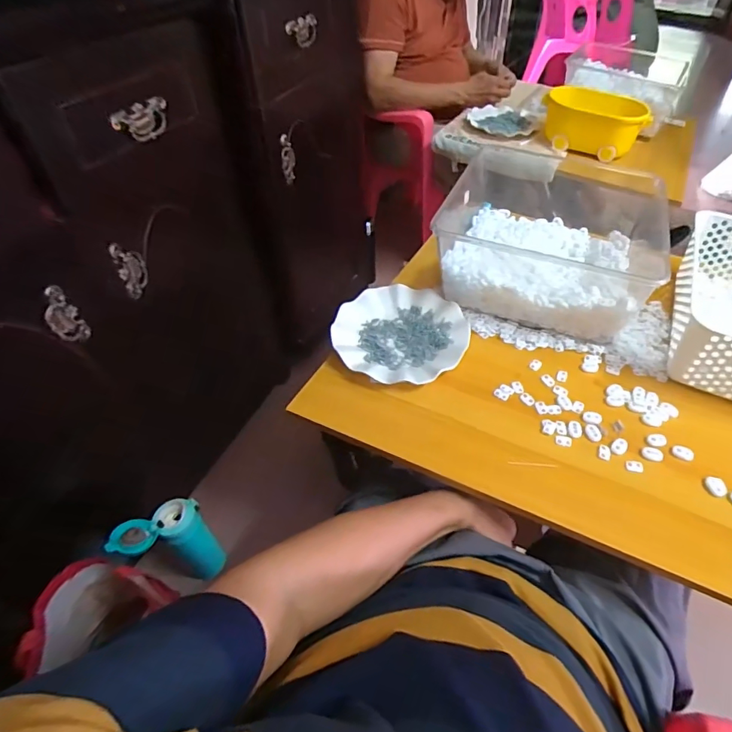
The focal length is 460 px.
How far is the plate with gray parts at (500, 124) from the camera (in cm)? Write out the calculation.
Edges: (465, 118), (537, 125)
True span ≈ 19.1 cm
Apparent span = √((537 - 465)² + (125 - 118)²) = 72 px
Depth = focal length · true span / apparent span = 460 · 19.1 / 72 = 122.0 cm
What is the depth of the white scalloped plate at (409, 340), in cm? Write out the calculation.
Edges: (330, 334), (470, 334)
True span ≈ 19.5 cm
Apparent span = 470 - 330 = 140 px
Depth = focal length · true span / apparent span = 460 · 19.5 / 140 = 64.1 cm
